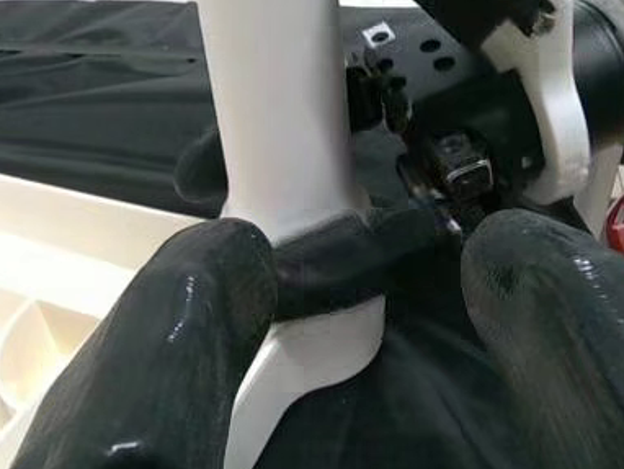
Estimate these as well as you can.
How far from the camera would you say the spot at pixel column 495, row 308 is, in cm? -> Its depth is about 8.9 cm.
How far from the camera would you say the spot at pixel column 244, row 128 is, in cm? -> Its depth is about 19.0 cm.
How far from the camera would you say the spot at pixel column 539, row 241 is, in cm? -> Its depth is about 8.1 cm.
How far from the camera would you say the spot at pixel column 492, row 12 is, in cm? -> Its depth is about 16.4 cm.
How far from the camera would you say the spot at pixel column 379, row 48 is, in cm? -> Its depth is about 20.3 cm.
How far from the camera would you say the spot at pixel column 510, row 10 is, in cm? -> Its depth is about 16.2 cm.
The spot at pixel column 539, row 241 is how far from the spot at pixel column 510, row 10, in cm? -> Approximately 10.2 cm.
